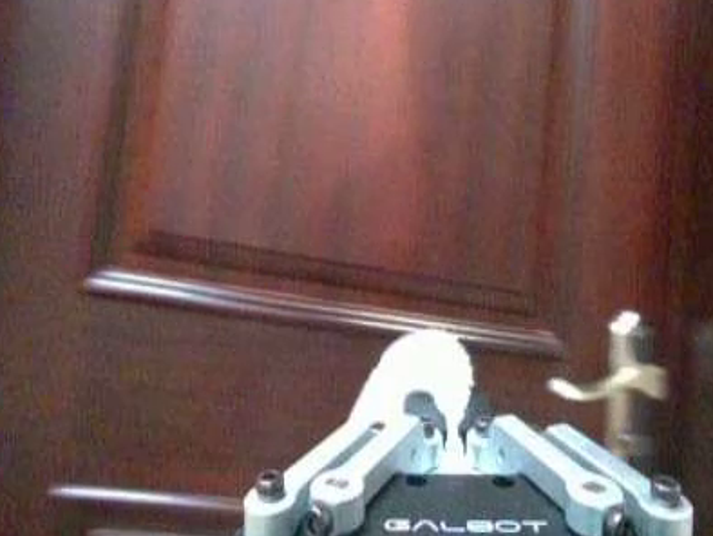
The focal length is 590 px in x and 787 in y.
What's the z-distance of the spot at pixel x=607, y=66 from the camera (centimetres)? 53.9 cm
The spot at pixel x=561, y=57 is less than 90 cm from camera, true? yes
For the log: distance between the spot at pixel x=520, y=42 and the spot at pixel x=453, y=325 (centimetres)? 20.8 cm
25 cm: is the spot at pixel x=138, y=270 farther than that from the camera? yes
